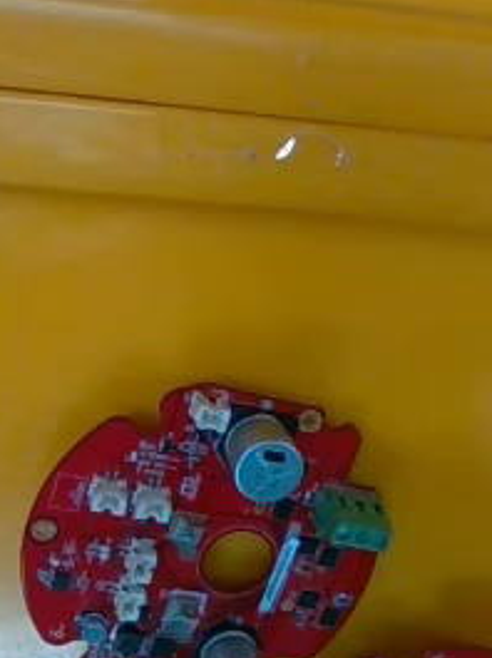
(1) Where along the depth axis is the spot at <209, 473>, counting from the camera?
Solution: The spot at <209, 473> lies at roughly 23.7 cm from the camera.
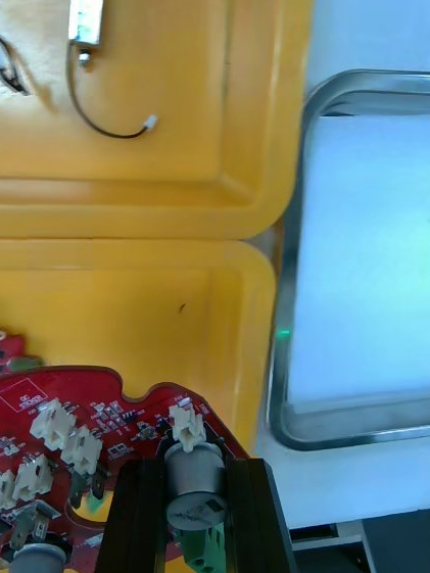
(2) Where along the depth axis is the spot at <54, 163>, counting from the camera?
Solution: The spot at <54, 163> lies at roughly 22.5 cm from the camera.
